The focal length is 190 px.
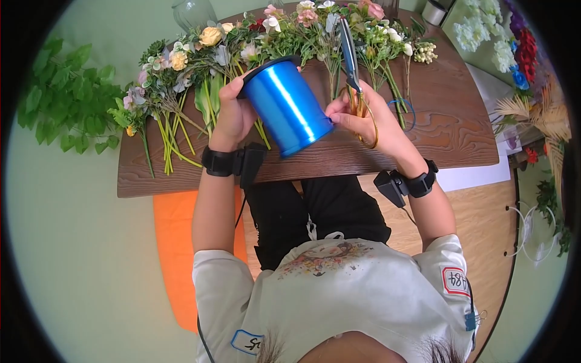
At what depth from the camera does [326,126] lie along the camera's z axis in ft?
0.664

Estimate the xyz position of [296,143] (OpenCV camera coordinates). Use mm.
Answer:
(4, -46, 200)

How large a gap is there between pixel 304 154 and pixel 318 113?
0.146 meters

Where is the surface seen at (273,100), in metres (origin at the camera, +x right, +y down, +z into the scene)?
(-0.021, -0.093, 0.187)

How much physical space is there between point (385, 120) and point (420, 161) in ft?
0.259

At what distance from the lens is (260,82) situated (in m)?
0.181

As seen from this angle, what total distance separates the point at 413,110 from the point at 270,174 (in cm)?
33.3

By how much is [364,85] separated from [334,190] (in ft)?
1.100

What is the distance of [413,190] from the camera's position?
0.748 feet

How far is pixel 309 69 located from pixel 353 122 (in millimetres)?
237

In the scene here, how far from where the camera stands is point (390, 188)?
252 millimetres

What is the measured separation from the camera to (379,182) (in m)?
0.258

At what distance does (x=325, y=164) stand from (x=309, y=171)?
31 millimetres

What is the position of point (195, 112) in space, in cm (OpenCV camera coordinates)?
(-24.3, -18.3, 39.7)

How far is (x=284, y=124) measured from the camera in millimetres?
196

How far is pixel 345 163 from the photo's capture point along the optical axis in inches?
12.99

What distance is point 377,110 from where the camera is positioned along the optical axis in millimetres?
191

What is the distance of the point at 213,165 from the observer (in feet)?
0.782
